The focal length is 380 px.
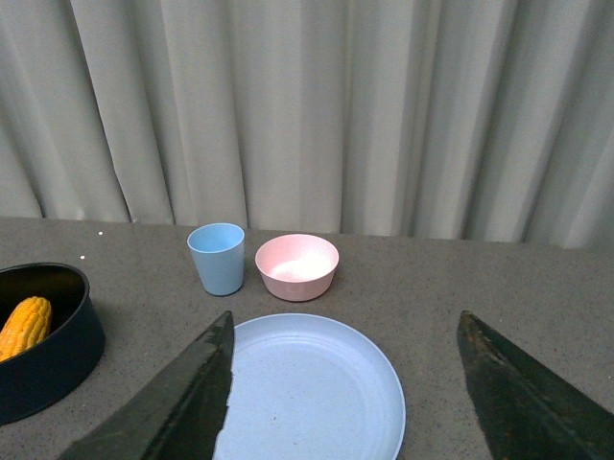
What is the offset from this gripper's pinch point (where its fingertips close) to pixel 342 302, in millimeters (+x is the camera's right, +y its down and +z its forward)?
(41, 73, 436)

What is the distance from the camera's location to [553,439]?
0.218 feet

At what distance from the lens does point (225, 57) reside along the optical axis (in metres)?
0.575

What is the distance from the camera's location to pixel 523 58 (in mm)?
561

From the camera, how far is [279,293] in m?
0.534

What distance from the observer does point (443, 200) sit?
675mm

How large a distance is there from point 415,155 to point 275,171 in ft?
0.800

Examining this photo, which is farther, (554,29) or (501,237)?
(501,237)

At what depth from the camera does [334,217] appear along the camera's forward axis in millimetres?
706

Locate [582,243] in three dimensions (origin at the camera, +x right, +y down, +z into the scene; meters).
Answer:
(0.476, 0.016, 0.654)

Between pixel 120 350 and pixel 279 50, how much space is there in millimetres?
463

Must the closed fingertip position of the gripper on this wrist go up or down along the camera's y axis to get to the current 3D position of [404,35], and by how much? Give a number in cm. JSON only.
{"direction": "up", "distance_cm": 30.5}

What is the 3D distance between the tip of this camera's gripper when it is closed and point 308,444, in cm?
30.2

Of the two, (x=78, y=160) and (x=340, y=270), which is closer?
(x=340, y=270)

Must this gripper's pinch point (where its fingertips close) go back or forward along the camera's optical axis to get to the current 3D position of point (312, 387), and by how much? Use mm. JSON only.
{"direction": "forward", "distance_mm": 303}

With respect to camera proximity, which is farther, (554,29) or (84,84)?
(84,84)

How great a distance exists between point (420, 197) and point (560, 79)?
0.892 ft

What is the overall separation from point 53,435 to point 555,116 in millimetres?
759

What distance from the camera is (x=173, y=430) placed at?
0.064 metres

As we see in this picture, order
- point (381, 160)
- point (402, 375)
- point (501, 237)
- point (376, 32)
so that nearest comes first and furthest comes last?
point (402, 375)
point (376, 32)
point (381, 160)
point (501, 237)

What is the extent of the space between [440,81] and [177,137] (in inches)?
17.39

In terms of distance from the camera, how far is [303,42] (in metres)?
0.543

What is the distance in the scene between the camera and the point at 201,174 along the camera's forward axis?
66.6 cm

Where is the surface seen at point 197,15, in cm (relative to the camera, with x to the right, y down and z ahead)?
(-15.5, -30.9, 53.3)

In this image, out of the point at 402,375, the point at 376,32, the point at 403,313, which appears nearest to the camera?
the point at 402,375

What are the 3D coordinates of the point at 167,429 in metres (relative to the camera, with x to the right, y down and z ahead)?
(-0.023, 0.032, 0.062)

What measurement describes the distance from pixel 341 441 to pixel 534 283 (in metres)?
0.398
